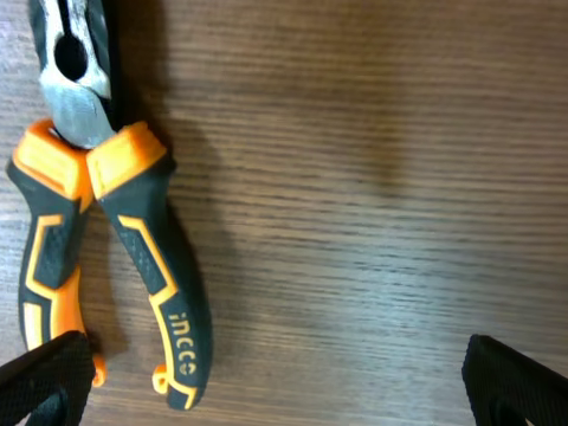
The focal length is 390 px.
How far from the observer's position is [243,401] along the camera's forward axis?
0.538ft

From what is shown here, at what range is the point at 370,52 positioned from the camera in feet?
0.34

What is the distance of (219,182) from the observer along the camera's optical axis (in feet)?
0.40

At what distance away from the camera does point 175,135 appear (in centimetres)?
11.4

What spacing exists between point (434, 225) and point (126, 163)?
0.10 m

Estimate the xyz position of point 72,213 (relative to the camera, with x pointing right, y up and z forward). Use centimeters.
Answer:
(-5.9, 0.0, 10.5)

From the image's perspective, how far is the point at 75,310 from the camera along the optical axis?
0.426 feet

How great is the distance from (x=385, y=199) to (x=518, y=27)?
0.06m

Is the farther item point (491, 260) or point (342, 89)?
point (491, 260)

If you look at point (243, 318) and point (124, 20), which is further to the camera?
point (243, 318)

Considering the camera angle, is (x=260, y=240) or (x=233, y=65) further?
(x=260, y=240)

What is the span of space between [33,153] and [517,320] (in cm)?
17.0

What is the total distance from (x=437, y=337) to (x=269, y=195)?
88mm

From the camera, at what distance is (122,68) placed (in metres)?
0.11

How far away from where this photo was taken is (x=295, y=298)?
14.0 cm

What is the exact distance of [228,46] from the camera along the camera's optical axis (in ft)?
0.34

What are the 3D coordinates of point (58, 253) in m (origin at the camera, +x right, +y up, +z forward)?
(-0.066, -0.012, 0.110)

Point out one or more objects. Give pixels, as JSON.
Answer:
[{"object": "pliers", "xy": [117, 237]}]
